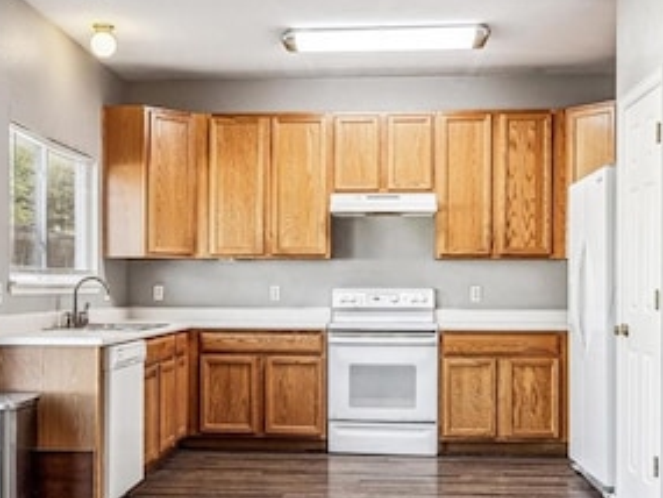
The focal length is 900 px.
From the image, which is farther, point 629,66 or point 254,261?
point 254,261

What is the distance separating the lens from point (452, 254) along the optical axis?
643 cm

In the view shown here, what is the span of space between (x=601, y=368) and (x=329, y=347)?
6.42 ft

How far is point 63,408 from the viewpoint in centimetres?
421

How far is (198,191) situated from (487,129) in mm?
2110

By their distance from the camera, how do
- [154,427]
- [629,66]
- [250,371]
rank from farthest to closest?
1. [250,371]
2. [154,427]
3. [629,66]

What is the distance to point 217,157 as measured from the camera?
6583mm

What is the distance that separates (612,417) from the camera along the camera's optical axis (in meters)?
4.79

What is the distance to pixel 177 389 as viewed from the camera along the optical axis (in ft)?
19.4

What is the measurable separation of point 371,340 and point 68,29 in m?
2.79

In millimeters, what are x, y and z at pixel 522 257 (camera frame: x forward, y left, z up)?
(6425, -1344, -64)

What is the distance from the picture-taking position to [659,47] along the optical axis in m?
3.99

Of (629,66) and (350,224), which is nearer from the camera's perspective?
(629,66)

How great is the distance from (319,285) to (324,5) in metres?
2.38

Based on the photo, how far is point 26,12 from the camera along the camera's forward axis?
16.2 ft

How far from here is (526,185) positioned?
6.36 metres

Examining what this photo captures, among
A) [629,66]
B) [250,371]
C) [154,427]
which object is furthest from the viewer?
[250,371]

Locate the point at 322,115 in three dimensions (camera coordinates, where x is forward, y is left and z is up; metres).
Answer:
(6.56, 0.07, 0.96)

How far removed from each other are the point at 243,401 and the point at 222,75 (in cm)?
241

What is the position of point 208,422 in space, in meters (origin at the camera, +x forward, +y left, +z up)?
(6.26, 0.87, -1.22)

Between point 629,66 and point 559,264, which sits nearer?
point 629,66

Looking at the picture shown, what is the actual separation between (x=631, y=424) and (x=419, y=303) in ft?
8.10

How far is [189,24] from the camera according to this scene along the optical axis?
539 cm
